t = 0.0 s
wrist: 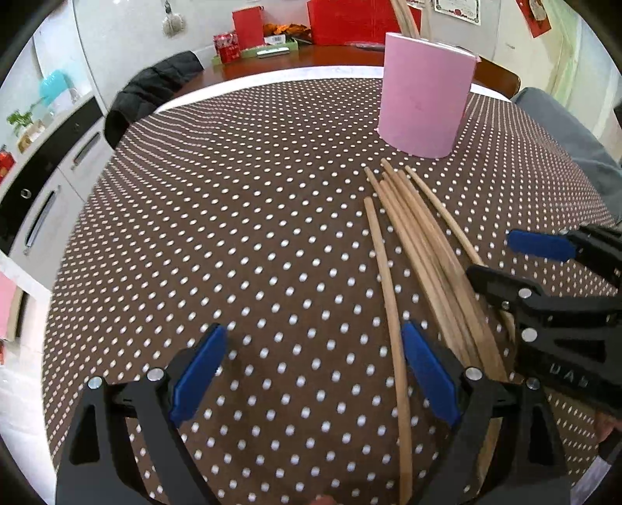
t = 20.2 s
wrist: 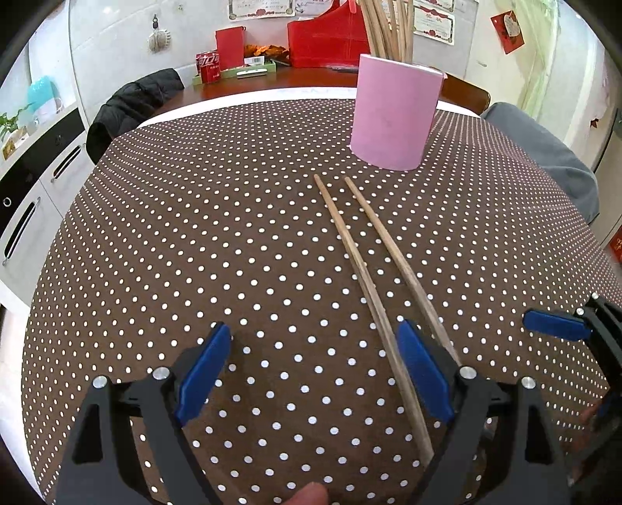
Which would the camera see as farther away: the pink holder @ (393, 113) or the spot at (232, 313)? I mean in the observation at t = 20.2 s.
Of the pink holder @ (393, 113) and the spot at (232, 313), the more distant from the viewpoint is the pink holder @ (393, 113).
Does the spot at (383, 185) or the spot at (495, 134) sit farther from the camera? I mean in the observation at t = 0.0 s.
Seen from the camera, of the spot at (383, 185) and the spot at (495, 134) the further one is the spot at (495, 134).
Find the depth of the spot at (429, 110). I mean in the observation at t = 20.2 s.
The spot at (429, 110) is at a depth of 16.9 centimetres.
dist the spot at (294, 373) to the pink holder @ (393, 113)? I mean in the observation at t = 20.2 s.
The spot at (294, 373) and the pink holder @ (393, 113) are 21.1 centimetres apart.
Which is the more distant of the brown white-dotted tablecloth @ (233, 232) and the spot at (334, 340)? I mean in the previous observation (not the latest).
For the brown white-dotted tablecloth @ (233, 232) versus the spot at (334, 340), the deeper object is the brown white-dotted tablecloth @ (233, 232).
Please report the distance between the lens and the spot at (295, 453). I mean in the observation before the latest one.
The z-distance from the camera to the spot at (295, 453) is 8.7 centimetres.
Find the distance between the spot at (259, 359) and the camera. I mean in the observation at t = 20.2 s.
Measured from the camera, the spot at (259, 359) is 11.3 centimetres away.
